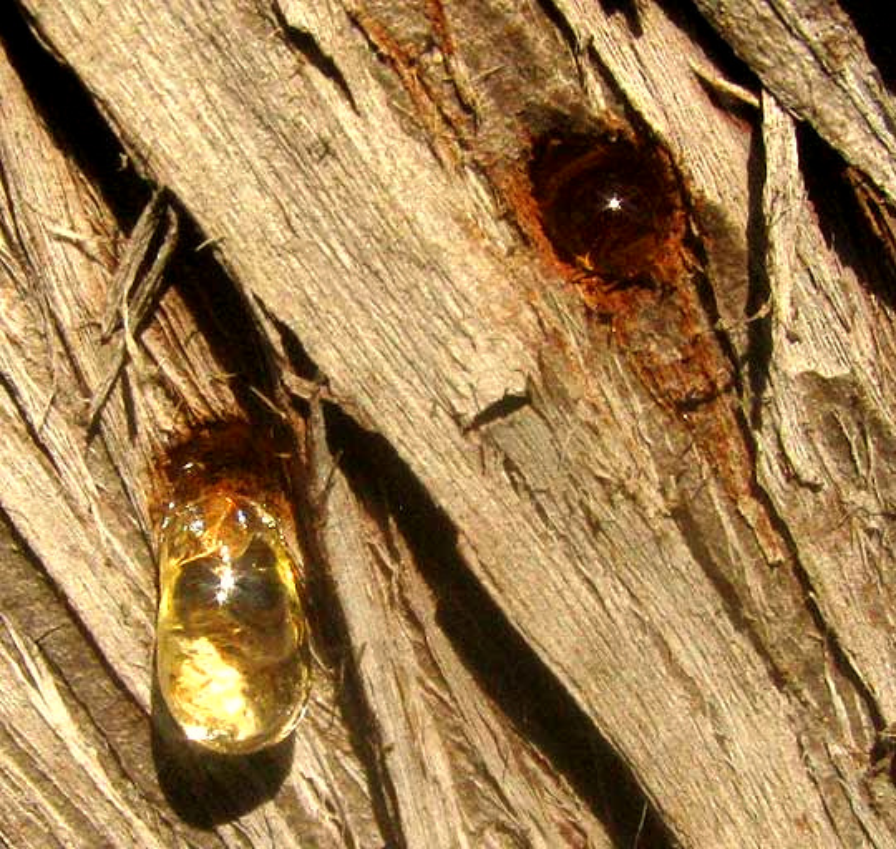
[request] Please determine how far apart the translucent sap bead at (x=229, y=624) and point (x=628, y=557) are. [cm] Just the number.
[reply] 2.6
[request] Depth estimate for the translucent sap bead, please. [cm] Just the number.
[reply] 13.1
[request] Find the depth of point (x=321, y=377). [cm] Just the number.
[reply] 12.6
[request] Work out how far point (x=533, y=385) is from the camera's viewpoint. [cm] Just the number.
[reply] 12.6
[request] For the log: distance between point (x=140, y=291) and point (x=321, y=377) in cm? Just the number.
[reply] 1.3
